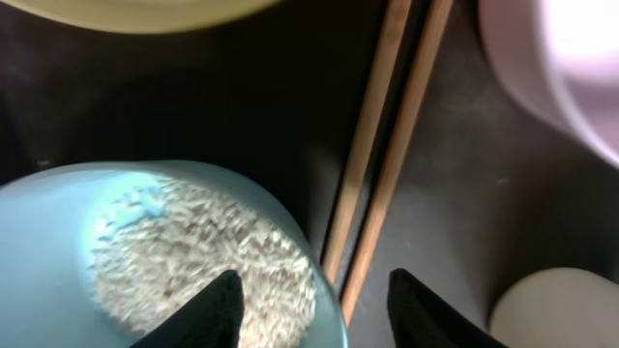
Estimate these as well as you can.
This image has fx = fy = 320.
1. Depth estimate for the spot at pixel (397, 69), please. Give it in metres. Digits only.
0.114
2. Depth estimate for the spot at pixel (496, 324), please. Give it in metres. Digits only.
0.141
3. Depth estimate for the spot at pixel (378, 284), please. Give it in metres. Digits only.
0.143
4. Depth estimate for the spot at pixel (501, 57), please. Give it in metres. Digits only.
0.104
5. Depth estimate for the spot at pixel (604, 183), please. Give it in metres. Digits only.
0.130
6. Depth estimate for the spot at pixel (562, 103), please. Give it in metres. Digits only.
0.076
